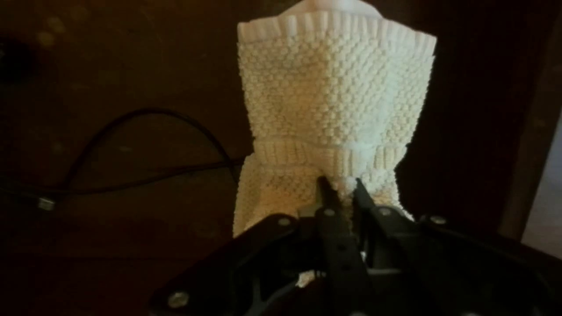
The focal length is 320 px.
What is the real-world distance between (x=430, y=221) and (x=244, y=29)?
0.122 meters

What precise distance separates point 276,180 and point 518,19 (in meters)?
0.202

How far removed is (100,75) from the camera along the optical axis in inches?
12.15

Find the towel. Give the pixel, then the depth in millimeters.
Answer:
[329, 92], 153 millimeters

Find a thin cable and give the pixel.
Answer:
(149, 112)

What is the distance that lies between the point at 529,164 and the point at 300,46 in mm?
167

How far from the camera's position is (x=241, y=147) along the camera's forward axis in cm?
33.5

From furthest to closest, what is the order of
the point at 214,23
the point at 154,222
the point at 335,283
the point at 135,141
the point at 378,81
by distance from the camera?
1. the point at 154,222
2. the point at 135,141
3. the point at 214,23
4. the point at 378,81
5. the point at 335,283

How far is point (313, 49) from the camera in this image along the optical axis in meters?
0.151

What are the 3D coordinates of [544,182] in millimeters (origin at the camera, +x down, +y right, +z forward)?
(14, 165, 203)

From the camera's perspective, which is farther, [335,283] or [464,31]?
[464,31]

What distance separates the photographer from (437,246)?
0.100m

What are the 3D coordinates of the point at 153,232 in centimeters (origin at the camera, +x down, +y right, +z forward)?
(8.3, -14.8, 36.8)

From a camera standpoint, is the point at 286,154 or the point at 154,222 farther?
the point at 154,222

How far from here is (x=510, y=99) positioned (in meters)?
0.221

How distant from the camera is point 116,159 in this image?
1.109 feet

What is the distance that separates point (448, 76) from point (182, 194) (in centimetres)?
29.8

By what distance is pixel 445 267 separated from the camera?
0.292 ft

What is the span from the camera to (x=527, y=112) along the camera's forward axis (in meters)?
0.201
